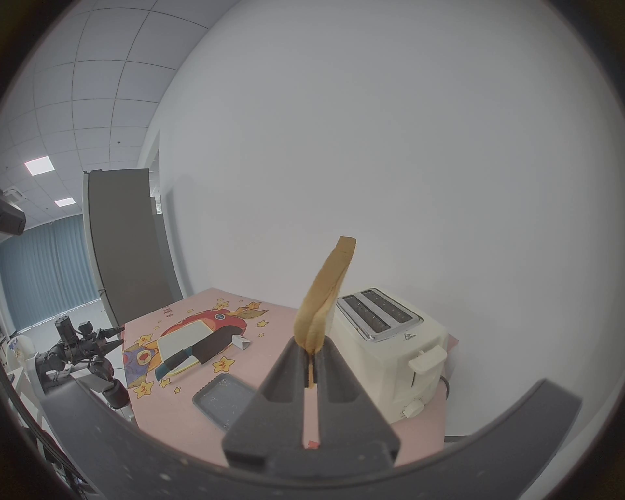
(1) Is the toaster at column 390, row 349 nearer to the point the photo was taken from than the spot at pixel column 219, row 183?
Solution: Yes.
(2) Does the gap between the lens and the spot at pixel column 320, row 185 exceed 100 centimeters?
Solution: No.
